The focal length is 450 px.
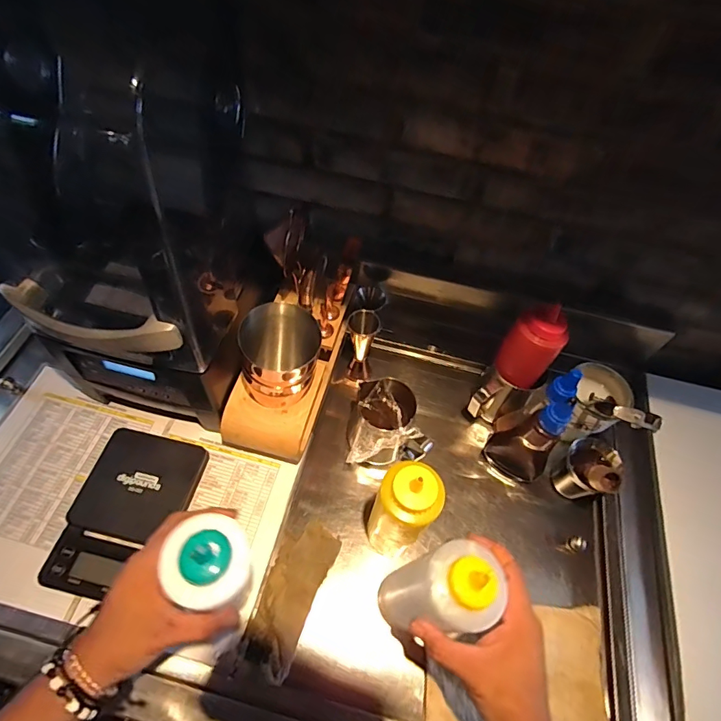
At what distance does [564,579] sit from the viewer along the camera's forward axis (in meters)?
0.576

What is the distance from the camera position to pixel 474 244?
670mm

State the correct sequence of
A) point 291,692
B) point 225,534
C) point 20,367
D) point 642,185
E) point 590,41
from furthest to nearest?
point 20,367 → point 642,185 → point 291,692 → point 590,41 → point 225,534

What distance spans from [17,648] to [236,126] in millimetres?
610

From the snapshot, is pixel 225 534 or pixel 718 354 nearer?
pixel 225 534

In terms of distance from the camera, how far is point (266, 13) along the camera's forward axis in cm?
44.7

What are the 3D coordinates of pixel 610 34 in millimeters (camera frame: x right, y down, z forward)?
(239, -312, 427)

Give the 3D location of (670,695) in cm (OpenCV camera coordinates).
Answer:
(34.3, 37.1, 49.4)

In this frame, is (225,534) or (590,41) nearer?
(225,534)

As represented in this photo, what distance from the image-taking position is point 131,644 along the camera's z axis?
1.138ft

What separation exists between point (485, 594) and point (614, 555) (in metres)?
0.319

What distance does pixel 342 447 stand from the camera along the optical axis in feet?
2.158

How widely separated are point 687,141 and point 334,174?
43.1 centimetres

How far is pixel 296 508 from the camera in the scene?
0.602 metres

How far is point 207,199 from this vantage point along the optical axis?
0.428m

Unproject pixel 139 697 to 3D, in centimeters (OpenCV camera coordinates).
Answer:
(-22.7, 34.7, 45.9)

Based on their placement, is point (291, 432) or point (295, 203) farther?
point (295, 203)

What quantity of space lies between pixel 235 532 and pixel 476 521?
368mm

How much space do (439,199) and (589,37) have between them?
237 millimetres

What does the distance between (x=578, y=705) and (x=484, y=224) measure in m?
0.596

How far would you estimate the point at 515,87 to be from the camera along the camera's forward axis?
0.482 m

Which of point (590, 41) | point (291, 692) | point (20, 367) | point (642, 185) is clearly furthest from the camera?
point (20, 367)

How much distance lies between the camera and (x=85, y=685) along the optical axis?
329 millimetres
